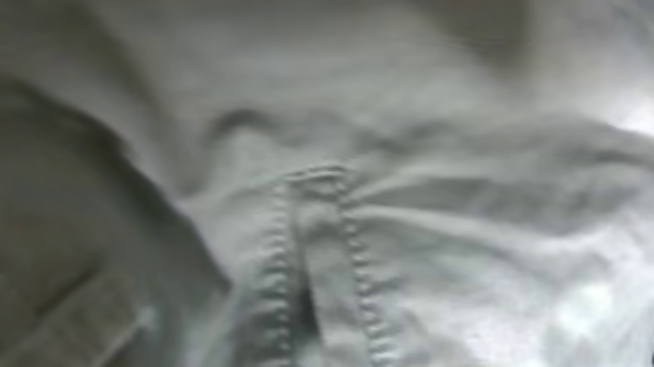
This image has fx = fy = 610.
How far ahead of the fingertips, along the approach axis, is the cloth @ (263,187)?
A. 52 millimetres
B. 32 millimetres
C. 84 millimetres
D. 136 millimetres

A.

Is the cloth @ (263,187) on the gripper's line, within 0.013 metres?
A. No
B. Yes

A.

